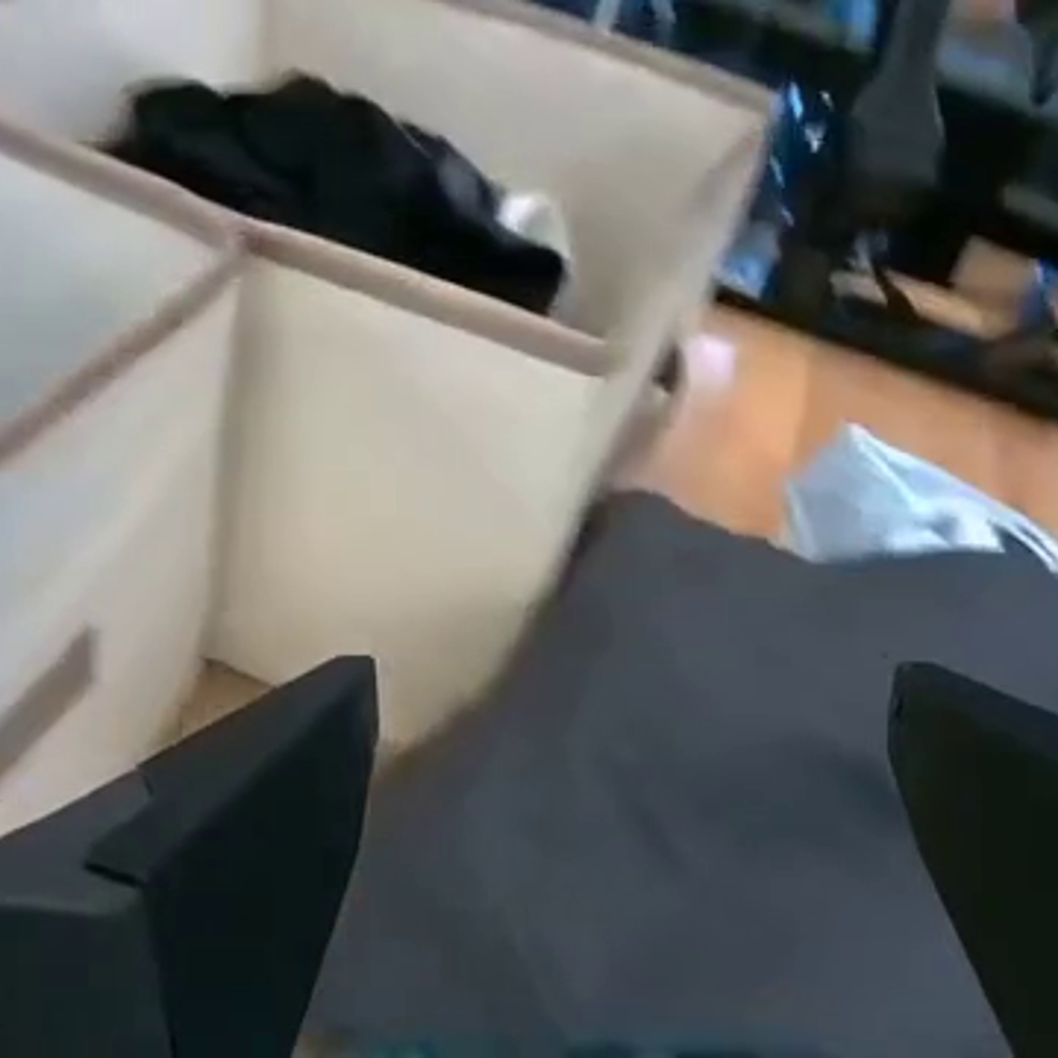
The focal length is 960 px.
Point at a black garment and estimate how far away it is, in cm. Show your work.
Position in the image: (298, 157)
Opposite edges: (132, 97), (494, 219)
Apparent span = √((494 - 132)² + (219 - 97)²) = 382 px
Real span ≈ 15.3 cm
Distance = focal length × real span / apparent span = 960 × 15.3 / 382 = 38.5 cm
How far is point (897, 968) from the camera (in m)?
0.228
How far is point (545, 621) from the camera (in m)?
0.281
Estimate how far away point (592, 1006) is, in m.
0.230
